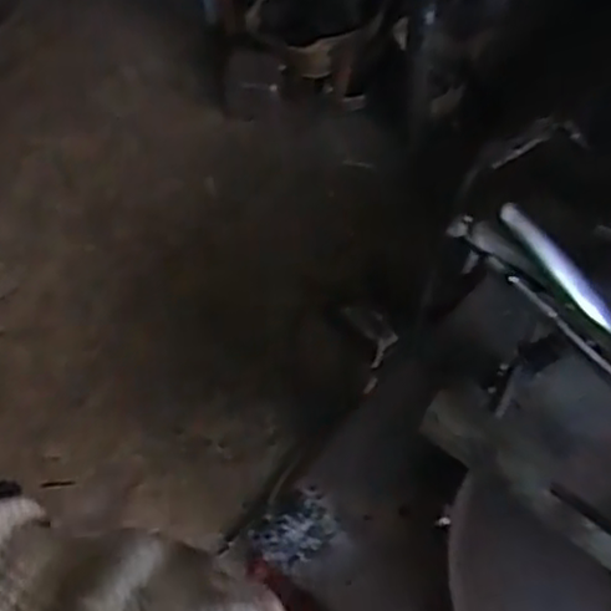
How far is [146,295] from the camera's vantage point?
156.0 cm

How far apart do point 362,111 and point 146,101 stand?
0.462 meters

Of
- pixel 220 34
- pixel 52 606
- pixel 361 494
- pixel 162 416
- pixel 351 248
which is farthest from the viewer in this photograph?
pixel 220 34

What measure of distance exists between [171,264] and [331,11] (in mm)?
638

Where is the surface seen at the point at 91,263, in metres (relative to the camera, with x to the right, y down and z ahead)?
(-0.399, -0.079, 1.593)

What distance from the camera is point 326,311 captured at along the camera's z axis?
60.80 inches

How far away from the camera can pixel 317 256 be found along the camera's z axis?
161.0 centimetres

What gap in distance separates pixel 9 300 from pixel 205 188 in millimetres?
432

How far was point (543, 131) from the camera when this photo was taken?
24.79 inches

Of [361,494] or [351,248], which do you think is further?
[351,248]

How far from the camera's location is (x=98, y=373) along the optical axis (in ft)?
4.858

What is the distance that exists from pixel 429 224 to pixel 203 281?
0.445m

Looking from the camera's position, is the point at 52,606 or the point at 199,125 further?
the point at 199,125

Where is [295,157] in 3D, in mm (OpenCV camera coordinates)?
(-20, -303, 1730)

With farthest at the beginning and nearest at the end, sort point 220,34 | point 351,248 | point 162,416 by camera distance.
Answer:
point 220,34, point 351,248, point 162,416

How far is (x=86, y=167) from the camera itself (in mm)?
1712

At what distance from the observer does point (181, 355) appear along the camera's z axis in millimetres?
1507

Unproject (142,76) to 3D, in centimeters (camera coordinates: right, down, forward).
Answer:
(-35.4, -50.0, 186.4)

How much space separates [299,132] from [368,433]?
1359 mm

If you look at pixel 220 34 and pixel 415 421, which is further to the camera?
pixel 220 34

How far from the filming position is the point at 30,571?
27.1 centimetres

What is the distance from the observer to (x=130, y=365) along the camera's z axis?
1.486 meters

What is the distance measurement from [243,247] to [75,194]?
349mm
